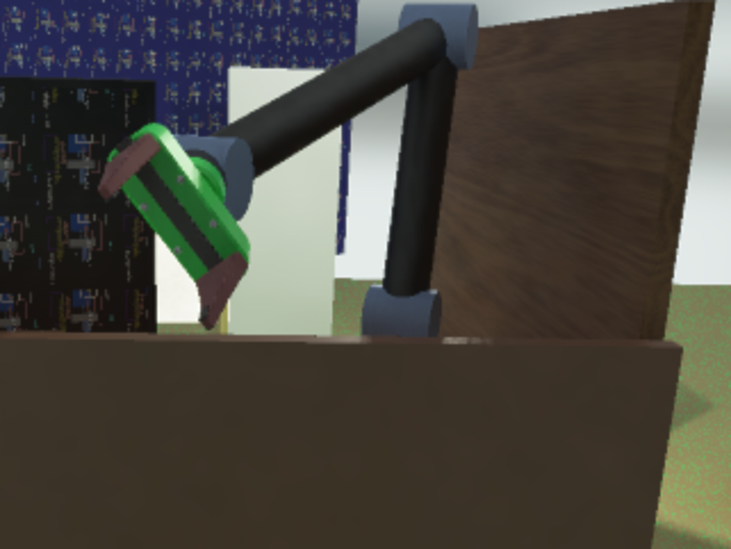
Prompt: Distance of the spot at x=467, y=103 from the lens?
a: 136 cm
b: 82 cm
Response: a

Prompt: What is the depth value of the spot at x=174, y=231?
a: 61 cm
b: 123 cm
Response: a

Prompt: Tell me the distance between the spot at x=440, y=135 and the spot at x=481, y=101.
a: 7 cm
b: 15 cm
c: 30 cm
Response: c

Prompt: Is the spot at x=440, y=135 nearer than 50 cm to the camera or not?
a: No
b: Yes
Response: a

